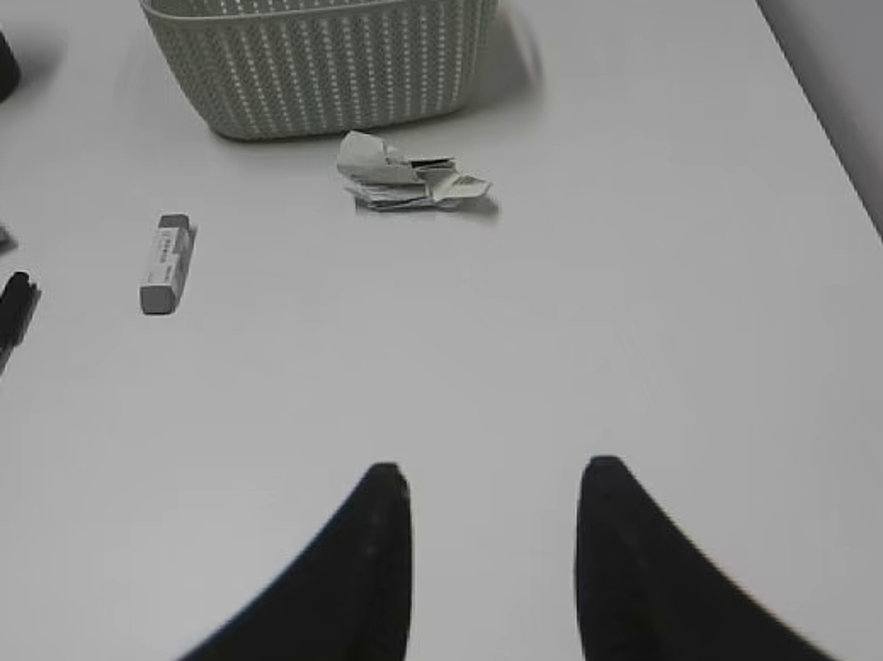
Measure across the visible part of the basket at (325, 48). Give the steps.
Physical span ~ 17.8 cm
Opposite edges: (167, 59), (478, 59)
Apparent span = 478 - 167 = 311 px
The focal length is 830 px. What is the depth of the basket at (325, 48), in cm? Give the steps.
Depth = focal length * physical span / apparent span = 830 * 17.8 / 311 = 47.5 cm
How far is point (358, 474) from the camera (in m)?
0.385
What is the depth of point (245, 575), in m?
0.355
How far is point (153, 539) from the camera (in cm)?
36.4
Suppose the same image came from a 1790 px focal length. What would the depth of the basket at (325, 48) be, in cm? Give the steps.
Depth = focal length * physical span / apparent span = 1790 * 17.8 / 311 = 102.5 cm
